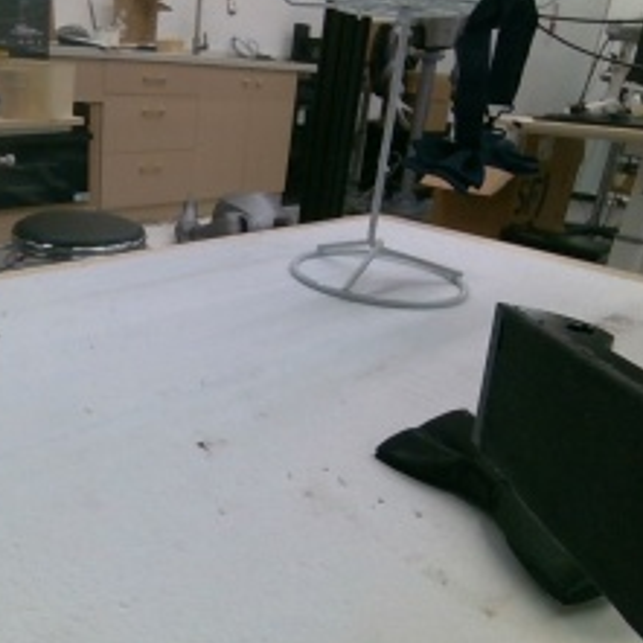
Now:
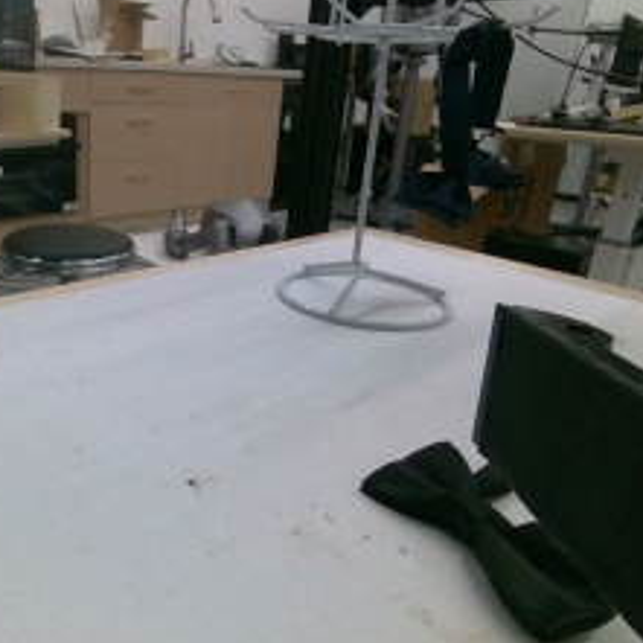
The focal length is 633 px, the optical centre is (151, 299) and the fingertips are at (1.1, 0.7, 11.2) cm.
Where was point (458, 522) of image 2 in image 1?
[475, 487]
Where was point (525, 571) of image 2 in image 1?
[543, 535]
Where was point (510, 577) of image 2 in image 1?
[528, 539]
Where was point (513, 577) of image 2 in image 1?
[532, 539]
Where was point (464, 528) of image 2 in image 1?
[481, 492]
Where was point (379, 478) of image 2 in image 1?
[394, 444]
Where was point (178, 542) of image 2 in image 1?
[188, 500]
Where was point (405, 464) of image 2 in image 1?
[421, 431]
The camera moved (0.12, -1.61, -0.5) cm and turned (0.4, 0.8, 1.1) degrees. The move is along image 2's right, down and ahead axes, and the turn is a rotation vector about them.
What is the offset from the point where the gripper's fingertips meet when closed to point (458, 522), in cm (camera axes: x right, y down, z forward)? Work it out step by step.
Same point in image 1: (475, 487)
Lens distortion: small
With the camera's turn undone = (475, 487) rotated by (-0.4, -0.8, -1.1) degrees = (468, 484)
Parallax in y = 484 − 522 = -38 px
Pixels from centre = 484 − 299 = 185 px
Depth = (focal length × move down − pixels from centre × move ahead) / parallax = (633 × (-1.61) − 185 × (-0.5)) / (-38) = (-1019.13 − (-92.5)) / (-38) = -926.63 / (-38) = 24.4 cm
Right of the camera = (x − centre x) × depth / focal length = (458 − 151) × 24.4 / 633 = 11.8 cm
Down from the camera = (y − centre y) × depth / focal length = (522 − 299) × 24.4 / 633 = 8.6 cm
Offset = (right, down, depth) − fingertips = (11.8, 8.6, 24.4) − (1.1, 0.7, 11.2) = (10.7, 7.9, 13.2) cm
Between the fingers? no
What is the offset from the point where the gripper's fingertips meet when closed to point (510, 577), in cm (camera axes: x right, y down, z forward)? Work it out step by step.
Same point in image 1: (528, 539)
Lens distortion: small
With the camera's turn undone = (528, 539) rotated by (-0.4, -0.8, -1.1) degrees = (522, 535)
Parallax in y = 535 − 577 = -42 px
Pixels from centre = 535 − 299 = 236 px
Depth = (focal length × move down − pixels from centre × move ahead) / parallax = (633 × (-1.61) − 236 × (-0.5)) / (-42) = (-1019.13 − (-118)) / (-42) = -901.13 / (-42) = 21.5 cm
Right of the camera ≈ 12.3 cm
Down from the camera ≈ 9.6 cm
Offset = (right, down, depth) − fingertips = (12.3, 9.6, 21.5) − (1.1, 0.7, 11.2) = (11.2, 8.9, 10.3) cm
Between the fingers? no
